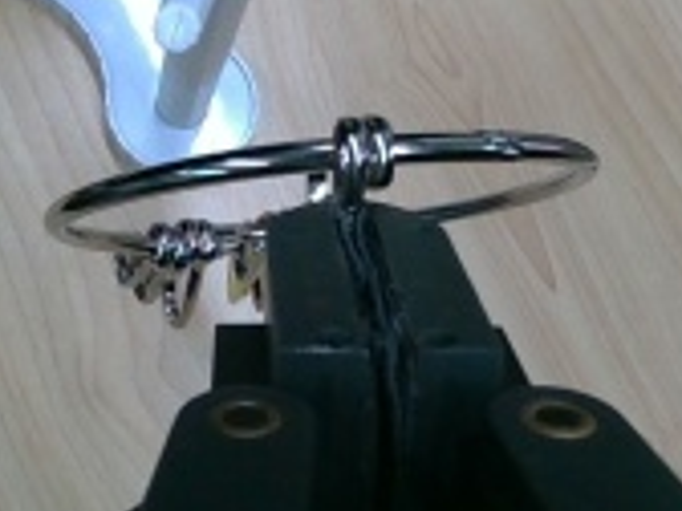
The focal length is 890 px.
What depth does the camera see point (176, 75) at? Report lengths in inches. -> Approx. 11 in.
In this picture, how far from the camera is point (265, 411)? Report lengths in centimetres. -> Approx. 7 cm.
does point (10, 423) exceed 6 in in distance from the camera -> Yep.
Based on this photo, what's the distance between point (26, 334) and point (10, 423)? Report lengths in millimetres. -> Approx. 32 mm.
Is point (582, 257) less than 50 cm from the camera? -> Yep.
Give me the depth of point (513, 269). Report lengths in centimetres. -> Approx. 37 cm.
